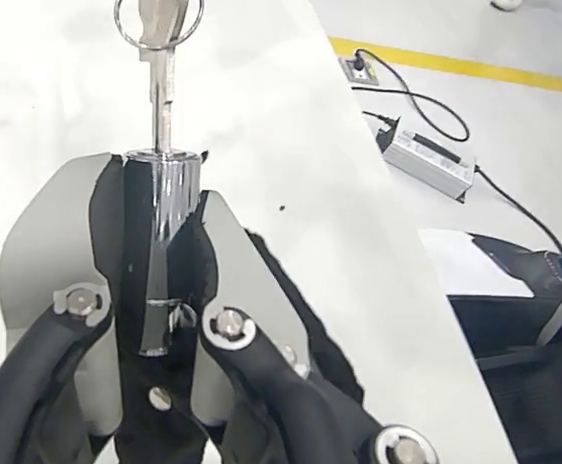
From the viewpoint of this photo, the spot at (62, 70) is 36.4 centimeters away.
From the viewpoint of this photo, the spot at (208, 44) is 47.5 centimeters away.
From the viewpoint of this photo, the spot at (123, 181) is 10.3 centimeters away.
From the viewpoint of this photo, the spot at (186, 73) is 43.4 centimeters away.
From the viewpoint of this photo, the spot at (500, 42) is 229.4 centimeters away.
